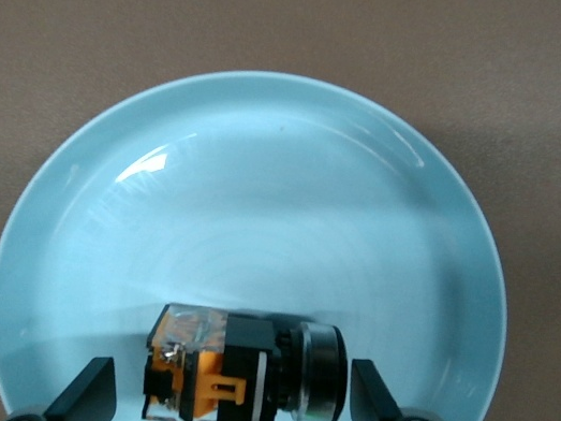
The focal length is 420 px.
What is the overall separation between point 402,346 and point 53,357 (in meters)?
0.14

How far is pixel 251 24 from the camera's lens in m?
0.15

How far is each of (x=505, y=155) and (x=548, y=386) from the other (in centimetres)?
10.0

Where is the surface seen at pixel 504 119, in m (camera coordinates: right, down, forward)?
(0.085, -0.034, 0.163)

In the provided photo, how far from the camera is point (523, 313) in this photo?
0.17 metres

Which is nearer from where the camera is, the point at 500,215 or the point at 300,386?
the point at 300,386

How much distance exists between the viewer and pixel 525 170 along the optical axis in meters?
0.17

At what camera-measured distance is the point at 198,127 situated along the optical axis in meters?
0.14

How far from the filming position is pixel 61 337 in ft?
0.50

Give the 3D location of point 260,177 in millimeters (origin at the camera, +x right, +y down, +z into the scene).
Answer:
(-8, -12, 152)

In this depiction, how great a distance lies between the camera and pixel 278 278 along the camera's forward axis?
6.23 inches

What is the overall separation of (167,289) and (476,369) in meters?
0.12

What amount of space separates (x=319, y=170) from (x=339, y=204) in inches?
0.59

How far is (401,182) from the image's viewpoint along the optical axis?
0.15m

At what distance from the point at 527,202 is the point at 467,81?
0.05m

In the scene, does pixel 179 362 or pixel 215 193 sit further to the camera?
pixel 215 193

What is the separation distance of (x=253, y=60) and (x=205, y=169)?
0.04 metres

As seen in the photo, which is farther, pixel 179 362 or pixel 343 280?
pixel 343 280

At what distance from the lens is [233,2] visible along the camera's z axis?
0.494 ft

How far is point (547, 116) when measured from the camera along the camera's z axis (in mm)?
164

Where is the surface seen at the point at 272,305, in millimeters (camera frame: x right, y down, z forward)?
(-3, 37, 160)
